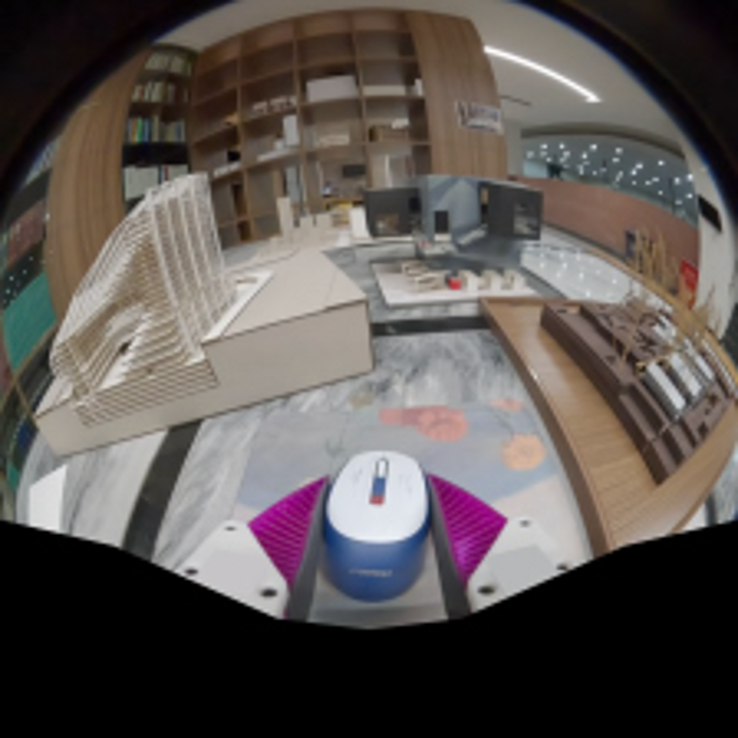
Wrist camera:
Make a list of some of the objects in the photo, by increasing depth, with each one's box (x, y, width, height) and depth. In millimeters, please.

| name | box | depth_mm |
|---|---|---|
| white architectural model | [33, 175, 339, 280] | 220 |
| computer monitor | [478, 181, 66, 60] | 365 |
| white architectural model | [458, 270, 23, 23] | 462 |
| white architectural model | [402, 260, 46, 33] | 479 |
| computer monitor | [362, 188, 60, 49] | 482 |

